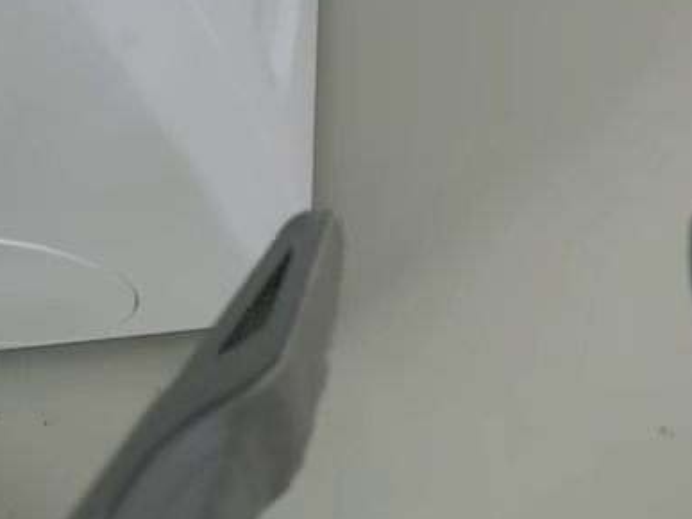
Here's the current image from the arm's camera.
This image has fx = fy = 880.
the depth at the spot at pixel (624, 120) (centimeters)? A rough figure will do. 48
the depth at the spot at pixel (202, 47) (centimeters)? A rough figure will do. 32
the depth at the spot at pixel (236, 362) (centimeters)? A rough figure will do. 9
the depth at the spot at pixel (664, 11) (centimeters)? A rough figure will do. 51
